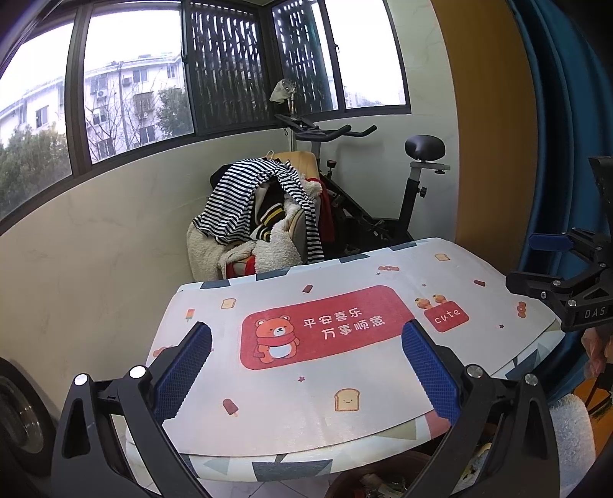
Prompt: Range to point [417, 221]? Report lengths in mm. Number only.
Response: 1354

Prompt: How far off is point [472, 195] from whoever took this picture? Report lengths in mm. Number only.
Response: 637

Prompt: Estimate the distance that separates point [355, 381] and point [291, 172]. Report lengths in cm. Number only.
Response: 88.4

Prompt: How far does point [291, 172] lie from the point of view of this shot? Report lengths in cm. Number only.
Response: 100.6

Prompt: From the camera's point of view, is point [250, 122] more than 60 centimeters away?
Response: yes

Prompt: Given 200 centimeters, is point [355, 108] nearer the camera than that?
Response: yes

